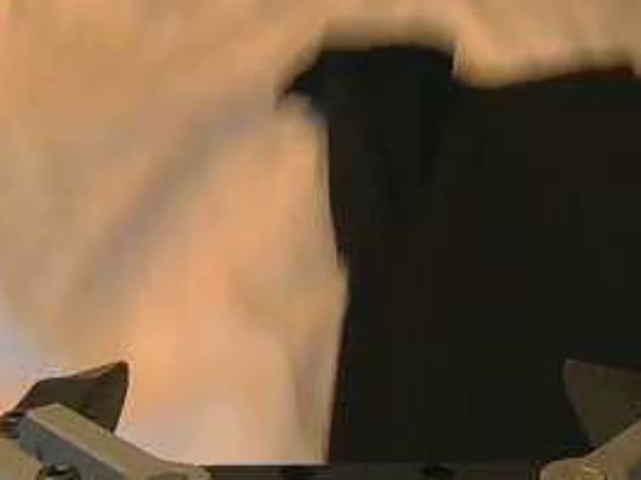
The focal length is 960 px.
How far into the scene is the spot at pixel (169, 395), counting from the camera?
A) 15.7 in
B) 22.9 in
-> A
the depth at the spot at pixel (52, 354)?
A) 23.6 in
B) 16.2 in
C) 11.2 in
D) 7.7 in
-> B
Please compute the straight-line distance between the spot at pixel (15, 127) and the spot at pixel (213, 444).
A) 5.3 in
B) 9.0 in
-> B
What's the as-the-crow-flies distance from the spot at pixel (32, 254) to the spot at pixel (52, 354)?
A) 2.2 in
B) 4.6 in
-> A
